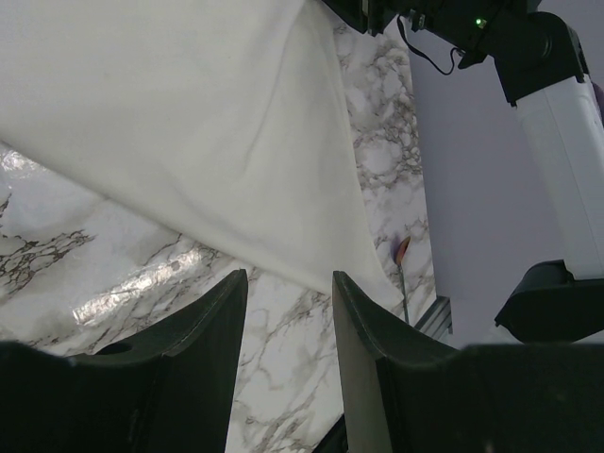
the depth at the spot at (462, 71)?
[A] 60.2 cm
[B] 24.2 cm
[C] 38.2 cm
[A]
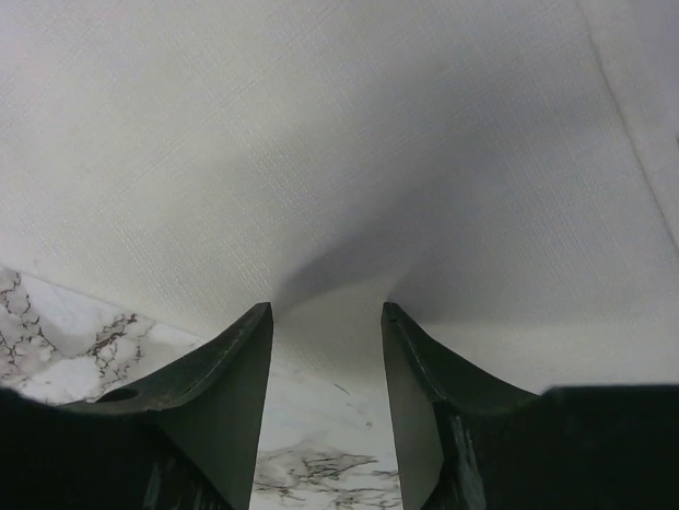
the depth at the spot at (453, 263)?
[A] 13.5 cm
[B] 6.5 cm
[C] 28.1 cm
[A]
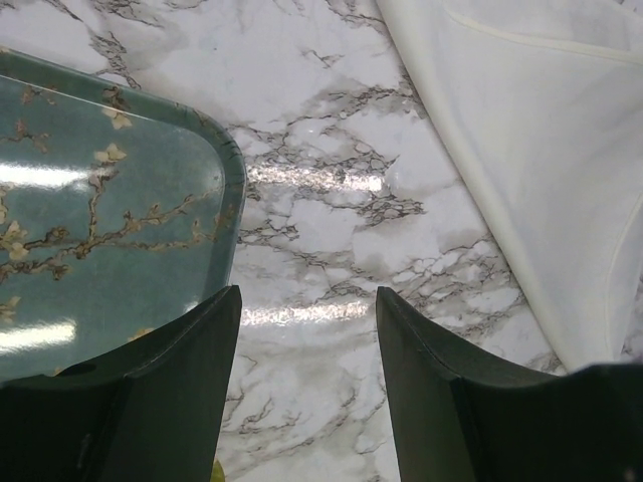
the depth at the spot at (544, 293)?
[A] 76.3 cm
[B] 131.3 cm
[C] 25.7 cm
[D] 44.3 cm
[D]
